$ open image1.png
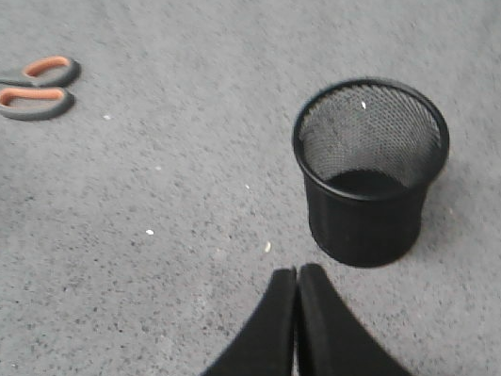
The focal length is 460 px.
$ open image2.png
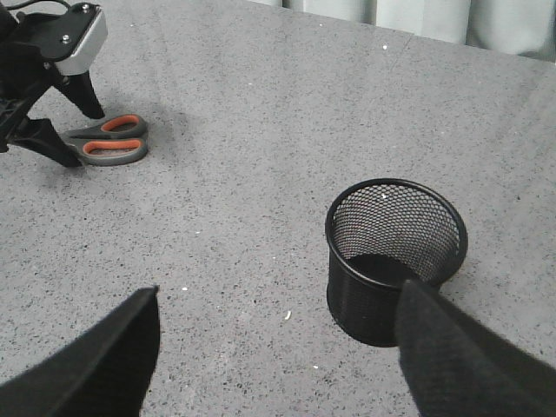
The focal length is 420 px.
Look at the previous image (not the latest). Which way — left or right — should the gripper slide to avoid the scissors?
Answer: Right.
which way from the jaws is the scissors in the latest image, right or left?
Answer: Left.
